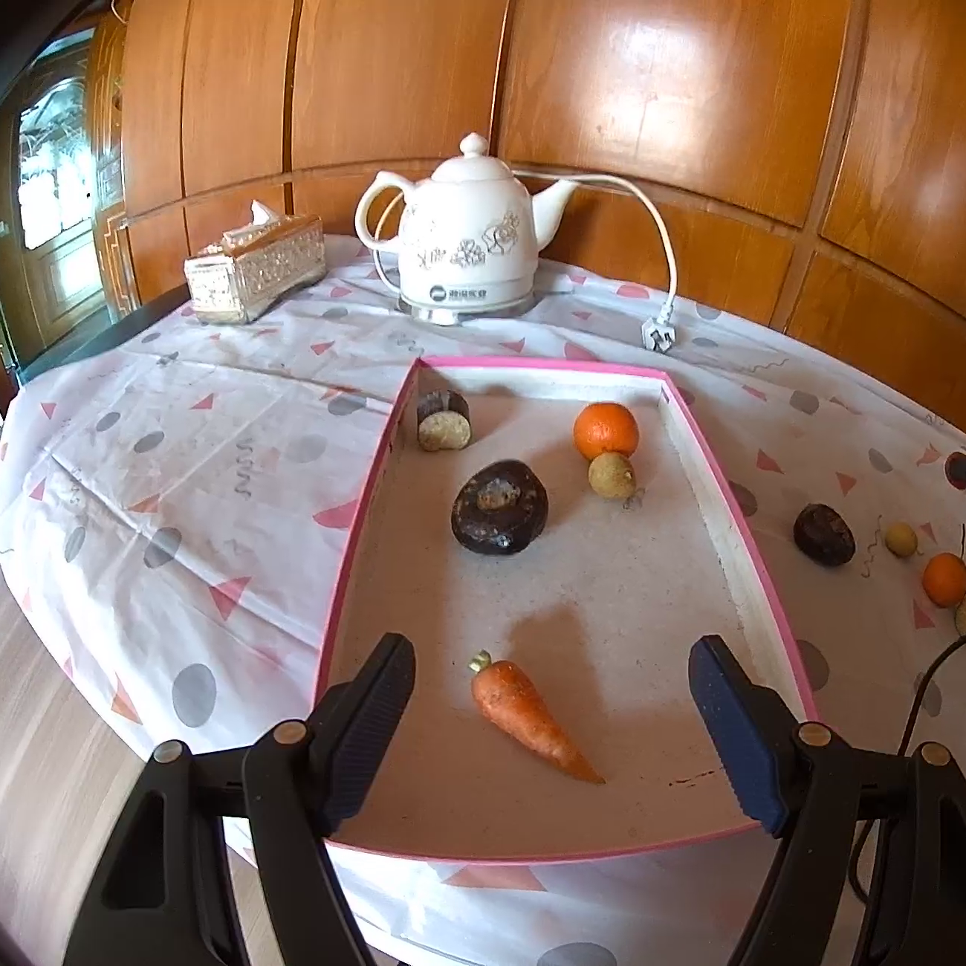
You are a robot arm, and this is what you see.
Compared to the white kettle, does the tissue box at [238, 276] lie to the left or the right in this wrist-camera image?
Left

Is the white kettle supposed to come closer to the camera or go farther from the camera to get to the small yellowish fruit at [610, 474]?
Closer

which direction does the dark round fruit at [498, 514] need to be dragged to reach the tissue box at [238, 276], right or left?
Left

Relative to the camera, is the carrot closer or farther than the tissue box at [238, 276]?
Closer

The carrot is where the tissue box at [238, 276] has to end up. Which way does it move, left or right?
Right

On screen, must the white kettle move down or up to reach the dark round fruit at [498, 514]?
Down

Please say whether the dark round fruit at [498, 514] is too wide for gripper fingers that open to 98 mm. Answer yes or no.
No

